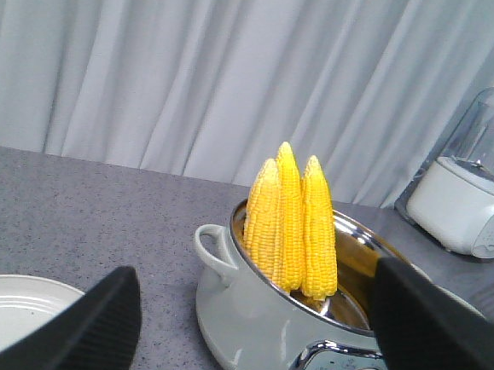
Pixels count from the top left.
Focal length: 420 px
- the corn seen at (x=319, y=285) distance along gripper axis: 31.4 cm
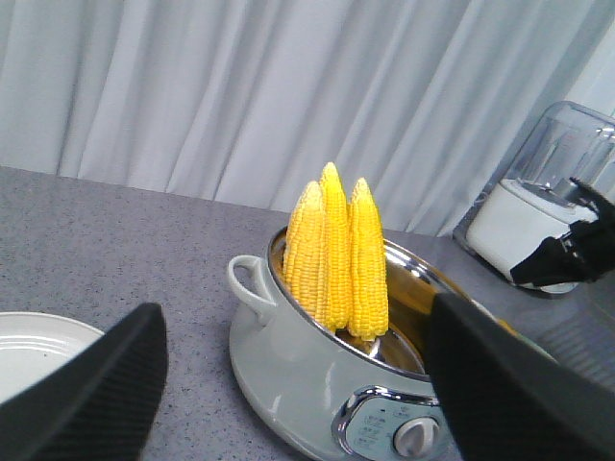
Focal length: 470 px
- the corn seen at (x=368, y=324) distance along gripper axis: 31.2 cm
